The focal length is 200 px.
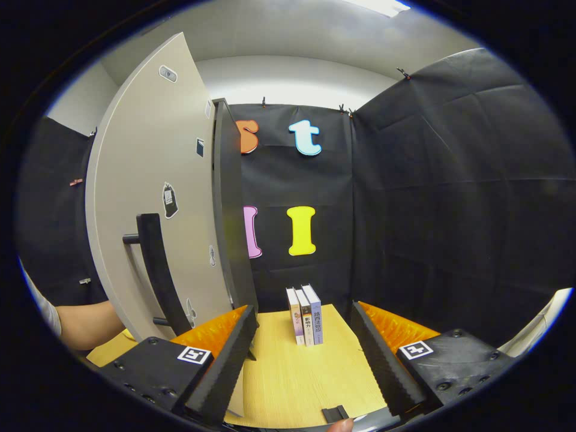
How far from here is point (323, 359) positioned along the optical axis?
14.96 inches

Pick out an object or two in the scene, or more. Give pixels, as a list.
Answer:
- grey cabinet door [155, 204]
- wooden table [299, 378]

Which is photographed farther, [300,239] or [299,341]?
[300,239]

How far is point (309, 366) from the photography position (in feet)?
1.17

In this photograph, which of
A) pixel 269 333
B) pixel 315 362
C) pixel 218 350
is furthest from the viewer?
pixel 269 333

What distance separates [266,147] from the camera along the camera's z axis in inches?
32.76

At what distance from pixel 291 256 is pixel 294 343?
1.520 ft

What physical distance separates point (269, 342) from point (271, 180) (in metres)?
0.72

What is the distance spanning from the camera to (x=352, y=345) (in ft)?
1.39

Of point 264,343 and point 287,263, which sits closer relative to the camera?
point 264,343

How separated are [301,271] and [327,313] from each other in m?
0.29

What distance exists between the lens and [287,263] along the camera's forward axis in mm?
873

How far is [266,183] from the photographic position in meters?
0.84

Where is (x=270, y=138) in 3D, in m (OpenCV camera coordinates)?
(-0.086, -0.407, 0.834)

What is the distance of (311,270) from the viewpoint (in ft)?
2.92

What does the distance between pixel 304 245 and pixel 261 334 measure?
48.8 centimetres

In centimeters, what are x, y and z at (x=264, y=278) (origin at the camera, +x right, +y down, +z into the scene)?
(-11.1, 32.9, 86.2)

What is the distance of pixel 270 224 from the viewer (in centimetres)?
85.4
